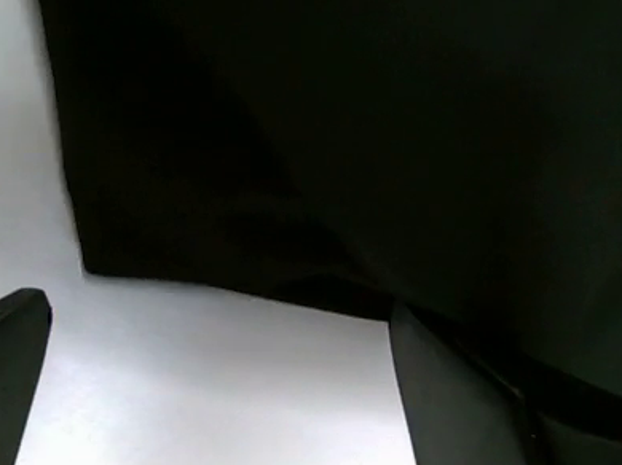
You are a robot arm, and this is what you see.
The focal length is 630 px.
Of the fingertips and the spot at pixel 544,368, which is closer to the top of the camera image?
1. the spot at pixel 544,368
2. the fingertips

2. the fingertips

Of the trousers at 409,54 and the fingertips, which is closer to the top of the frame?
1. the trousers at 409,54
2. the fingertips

1. the trousers at 409,54

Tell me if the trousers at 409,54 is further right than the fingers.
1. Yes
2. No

1. Yes

